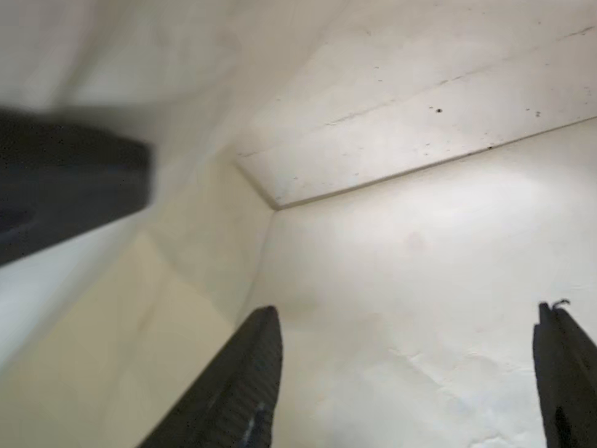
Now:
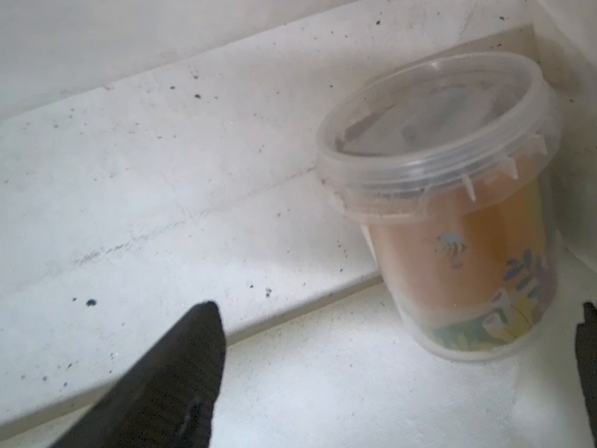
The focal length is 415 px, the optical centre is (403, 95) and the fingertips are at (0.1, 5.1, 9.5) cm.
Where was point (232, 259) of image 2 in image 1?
[517, 91]
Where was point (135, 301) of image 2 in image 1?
[461, 112]
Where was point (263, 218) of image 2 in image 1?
[537, 66]
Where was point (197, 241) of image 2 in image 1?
[499, 78]
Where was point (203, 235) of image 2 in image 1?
[502, 75]
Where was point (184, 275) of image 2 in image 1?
[489, 99]
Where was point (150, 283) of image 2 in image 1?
[470, 102]
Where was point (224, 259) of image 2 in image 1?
[513, 90]
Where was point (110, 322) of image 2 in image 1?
[448, 123]
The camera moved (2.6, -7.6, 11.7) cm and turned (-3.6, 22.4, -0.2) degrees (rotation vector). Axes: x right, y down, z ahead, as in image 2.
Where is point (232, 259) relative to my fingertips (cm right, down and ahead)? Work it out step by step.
Match in image 1: (517, 91)
Lens distortion: small
Corrected for the turn = (517, 91) rotated by (3.6, -22.4, 0.2) degrees = (352, 65)
Disparity in y = 65 - 259 = -194 px
Pixels from centre = 65 - 95 = -30 px
Depth = (focal length * move down - pixels from centre * move ahead) / disparity = (415 * (-7.6) - (-30) * 11.7) / (-194) = (-3154 - (-351)) / (-194) = -2803 / (-194) = 14.4 cm
Right of the camera ~ -5.9 cm
Down from the camera ~ 5.3 cm
Offset = (right, down, depth) - fingertips = (-5.9, 5.3, 14.4) - (0.1, 5.1, 9.5) = (-6.0, 0.2, 4.9) cm
If I closed now, would that point be between the fingertips? no
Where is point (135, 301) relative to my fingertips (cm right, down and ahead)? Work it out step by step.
Match in image 1: (461, 112)
Lens distortion: small
Corrected for the turn = (461, 112) rotated by (3.6, -22.4, 0.2) degrees = (296, 86)
Disparity in y = 86 - 301 = -215 px
Pixels from centre = 86 - 95 = -9 px
Depth = (focal length * move down - pixels from centre * move ahead) / disparity = (415 * (-7.6) - (-9) * 11.7) / (-215) = (-3154 - (-105.3)) / (-215) = -3048.7 / (-215) = 14.2 cm
Right of the camera ~ -9.3 cm
Down from the camera ~ 6.5 cm
Offset = (right, down, depth) - fingertips = (-9.3, 6.5, 14.2) - (0.1, 5.1, 9.5) = (-9.4, 1.4, 4.7) cm
If I closed now, would that point be between the fingertips? no
